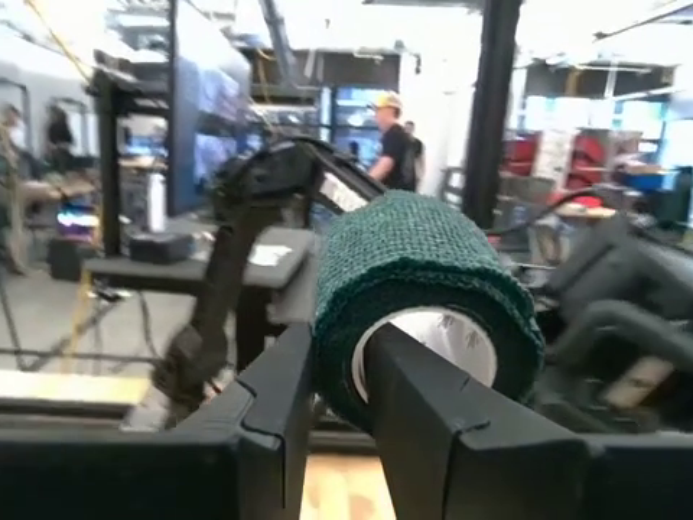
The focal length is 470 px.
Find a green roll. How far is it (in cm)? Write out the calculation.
Position in the image: (412, 269)
Edges: (314, 327), (517, 281)
Apparent size = √((517 - 314)² + (327 - 281)²) = 208 px
Real size ≈ 4.2 cm
Depth = focal length · real size / apparent size = 470 · 4.2 / 208 = 9.5 cm
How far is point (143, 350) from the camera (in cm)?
284.6
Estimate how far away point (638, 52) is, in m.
4.763
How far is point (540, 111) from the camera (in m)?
4.952
